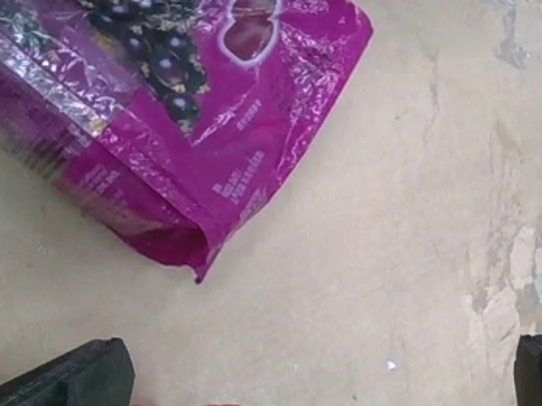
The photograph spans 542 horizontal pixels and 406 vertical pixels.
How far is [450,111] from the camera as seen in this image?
404mm

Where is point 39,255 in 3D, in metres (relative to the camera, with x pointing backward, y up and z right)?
(-0.276, -0.021, -0.090)

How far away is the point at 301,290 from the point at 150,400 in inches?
3.54

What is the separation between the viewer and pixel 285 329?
1.073ft

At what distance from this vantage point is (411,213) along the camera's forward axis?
37.7 centimetres

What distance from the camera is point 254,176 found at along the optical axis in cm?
26.6

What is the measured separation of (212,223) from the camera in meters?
0.244

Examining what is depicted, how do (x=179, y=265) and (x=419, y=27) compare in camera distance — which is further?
(x=419, y=27)

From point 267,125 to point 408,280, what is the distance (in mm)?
144

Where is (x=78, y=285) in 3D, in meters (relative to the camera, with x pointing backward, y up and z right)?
(-0.282, -0.034, -0.077)

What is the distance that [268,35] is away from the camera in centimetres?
28.1

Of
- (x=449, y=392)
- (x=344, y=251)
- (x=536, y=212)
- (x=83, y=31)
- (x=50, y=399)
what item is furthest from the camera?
(x=536, y=212)

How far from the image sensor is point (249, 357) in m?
0.315

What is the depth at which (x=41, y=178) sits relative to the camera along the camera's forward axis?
28.1cm

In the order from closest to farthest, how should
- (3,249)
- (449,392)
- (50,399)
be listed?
(50,399), (3,249), (449,392)

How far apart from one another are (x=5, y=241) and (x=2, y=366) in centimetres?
4.7

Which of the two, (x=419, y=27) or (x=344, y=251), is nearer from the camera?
(x=344, y=251)

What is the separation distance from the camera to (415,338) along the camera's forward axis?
0.368 metres

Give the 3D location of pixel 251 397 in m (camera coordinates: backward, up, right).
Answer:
(-0.314, -0.091, -0.008)

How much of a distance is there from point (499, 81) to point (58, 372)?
1.241 feet

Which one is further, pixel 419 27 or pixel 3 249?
pixel 419 27

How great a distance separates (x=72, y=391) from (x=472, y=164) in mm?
334

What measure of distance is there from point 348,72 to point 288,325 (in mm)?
125
